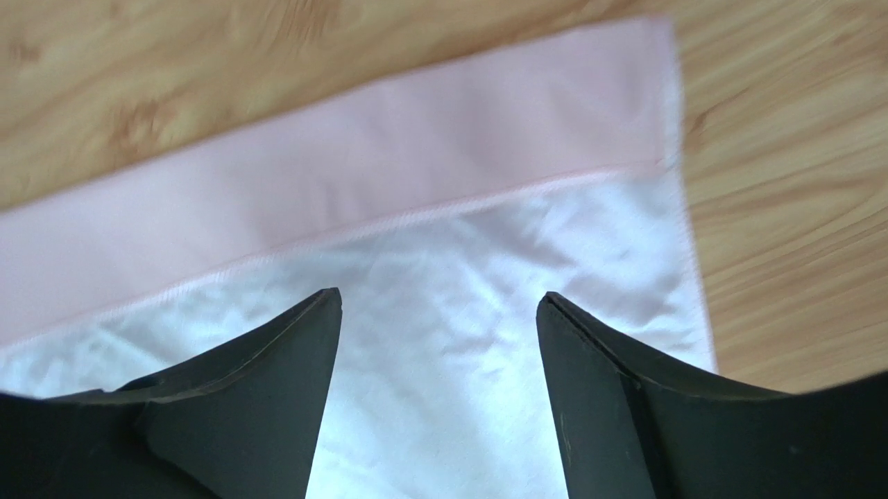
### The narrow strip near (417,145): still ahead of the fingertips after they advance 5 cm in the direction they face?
Yep

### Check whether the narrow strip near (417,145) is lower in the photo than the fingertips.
Nope

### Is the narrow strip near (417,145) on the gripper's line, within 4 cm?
Yep

